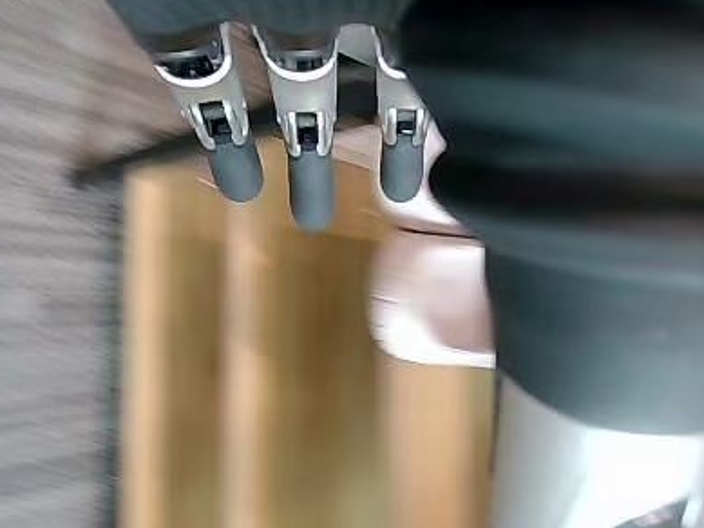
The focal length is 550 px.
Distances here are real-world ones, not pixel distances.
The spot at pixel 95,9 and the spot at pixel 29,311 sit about 14 inches from each other.
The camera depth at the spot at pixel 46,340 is 24 inches.
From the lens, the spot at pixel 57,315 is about 24 inches away.
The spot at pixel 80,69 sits 25 inches from the camera.
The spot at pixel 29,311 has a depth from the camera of 23 inches.
